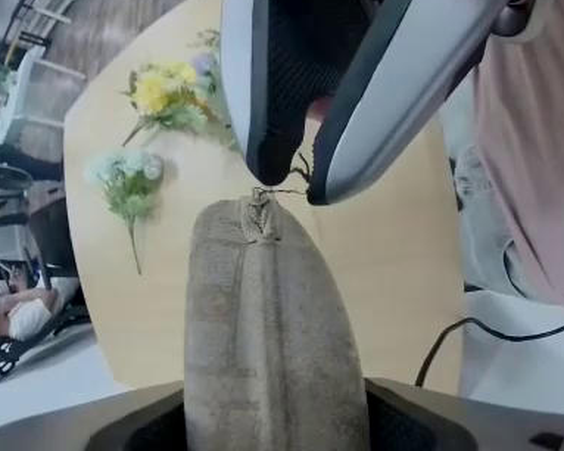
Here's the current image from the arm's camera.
### In this picture, how far from the camera is pixel column 99, row 106?
A) 0.13 m
B) 0.06 m
C) 0.26 m
D) 0.52 m
D

### Depth reading at pixel column 128, row 323?
A) 0.87 m
B) 0.50 m
C) 1.52 m
D) 2.67 m
B

### what is distance between pixel column 270, row 372 and pixel column 109, row 294
A) 0.43 m
B) 0.68 m
C) 1.08 m
B

### Nearer to camera: pixel column 109, row 294, or pixel column 81, row 320?
A) pixel column 81, row 320
B) pixel column 109, row 294
B

### Please verify whether the lens is less than 0.2 m from pixel column 152, row 333.
A) Yes
B) No
B

### Find the depth of pixel column 270, row 372.
A) 0.22 m
B) 0.07 m
C) 0.12 m
B

